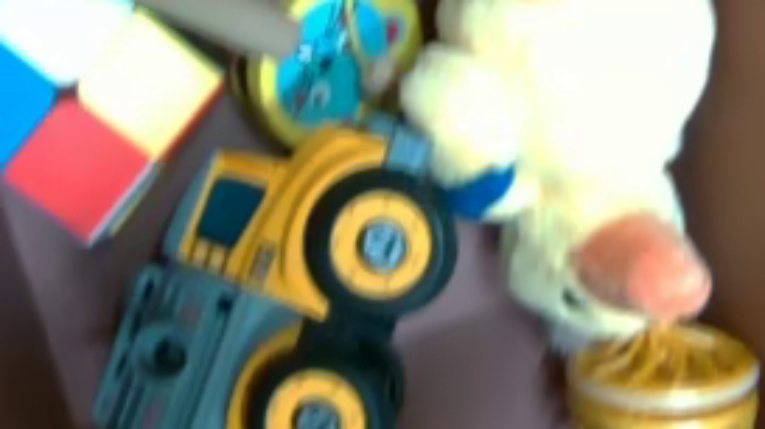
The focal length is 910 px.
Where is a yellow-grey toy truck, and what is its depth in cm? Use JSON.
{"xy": [250, 391], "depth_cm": 20.9}
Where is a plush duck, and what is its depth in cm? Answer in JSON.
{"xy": [556, 82], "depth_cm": 20.3}
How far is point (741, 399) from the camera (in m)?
0.237
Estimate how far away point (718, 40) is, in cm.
22.5
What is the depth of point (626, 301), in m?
0.215
